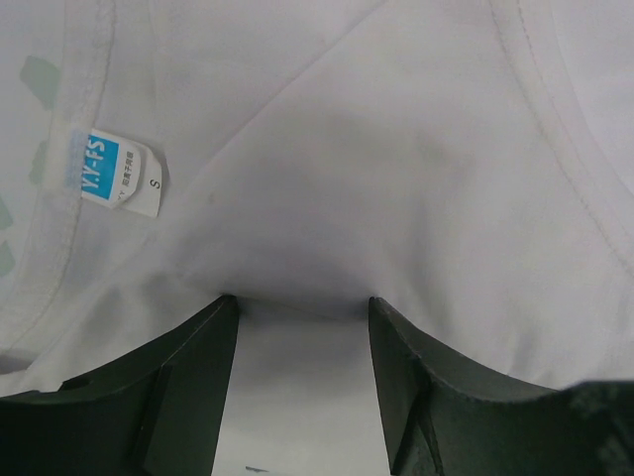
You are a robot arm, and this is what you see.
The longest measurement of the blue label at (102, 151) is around 2 centimetres.
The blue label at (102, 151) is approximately 1 centimetre in width.
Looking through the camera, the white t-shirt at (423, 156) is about 14 centimetres away.
